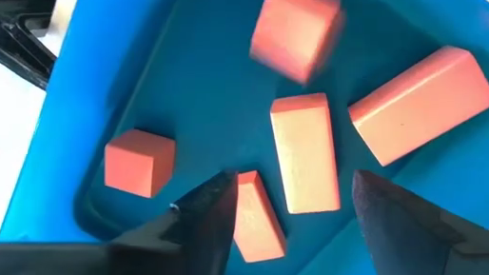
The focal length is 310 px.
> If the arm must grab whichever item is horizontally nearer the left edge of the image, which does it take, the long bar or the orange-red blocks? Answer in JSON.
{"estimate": "the orange-red blocks"}
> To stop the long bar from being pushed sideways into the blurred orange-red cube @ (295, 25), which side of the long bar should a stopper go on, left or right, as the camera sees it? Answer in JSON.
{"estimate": "left"}
